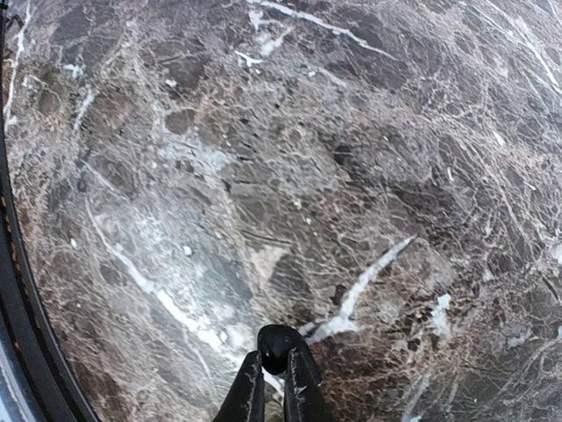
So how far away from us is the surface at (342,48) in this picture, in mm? 146 millimeters
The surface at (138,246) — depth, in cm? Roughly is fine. 13 centimeters
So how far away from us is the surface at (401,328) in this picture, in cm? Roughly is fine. 11 centimeters
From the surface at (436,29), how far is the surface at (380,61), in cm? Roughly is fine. 5 centimeters
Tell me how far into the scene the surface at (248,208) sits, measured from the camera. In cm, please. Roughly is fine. 13 centimeters
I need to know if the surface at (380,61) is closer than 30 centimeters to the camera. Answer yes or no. Yes
